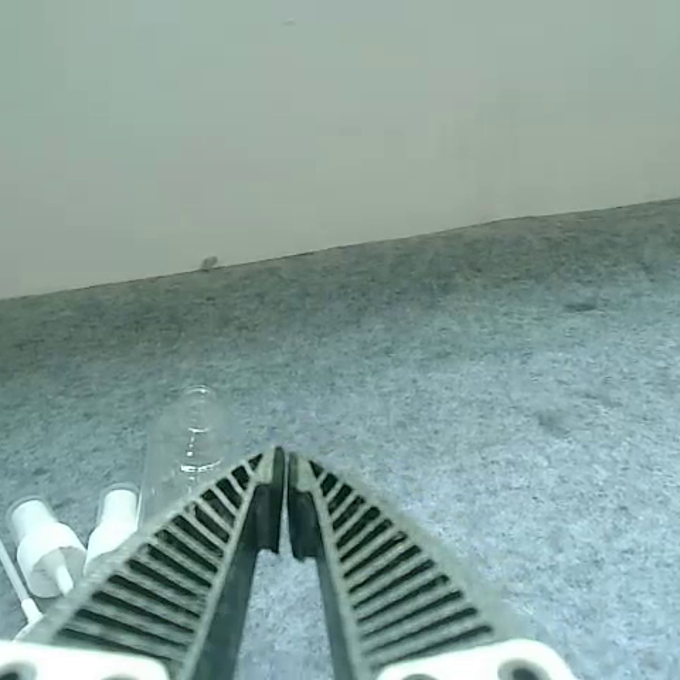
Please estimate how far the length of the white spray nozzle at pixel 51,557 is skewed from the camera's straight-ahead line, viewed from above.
44°.
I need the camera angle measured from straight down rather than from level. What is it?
55°.
